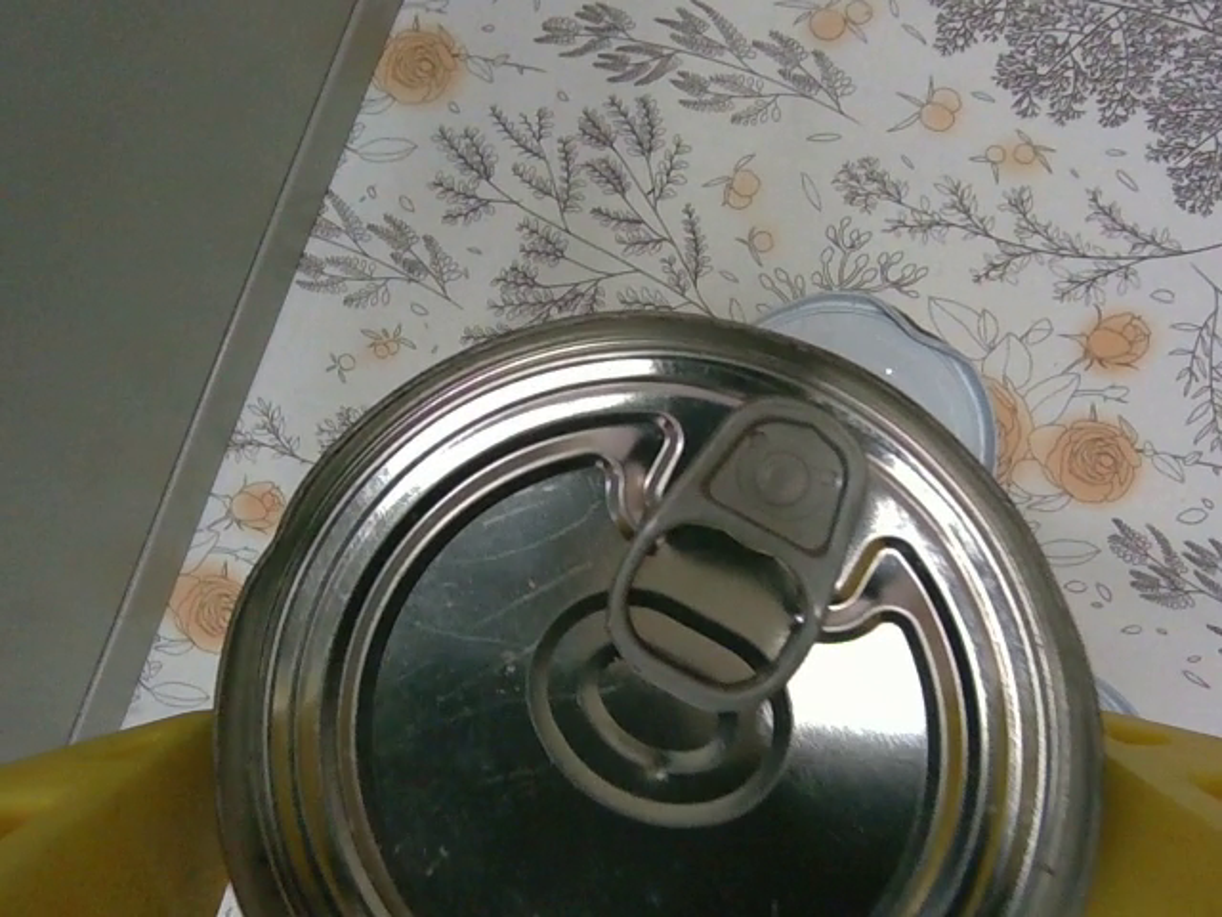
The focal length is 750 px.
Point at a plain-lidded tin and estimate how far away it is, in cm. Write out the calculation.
Pixel: (646, 616)
Endpoints: (235, 616), (1068, 616)
Span in the image = 1068 - 235 = 833 px
Actual span ≈ 8.9 cm
Distance from the camera = focal length * actual span / span in the image = 750 * 8.9 / 833 = 8.0 cm
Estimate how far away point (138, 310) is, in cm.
22.6
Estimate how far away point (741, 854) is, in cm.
7.8
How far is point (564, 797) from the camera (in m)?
0.08
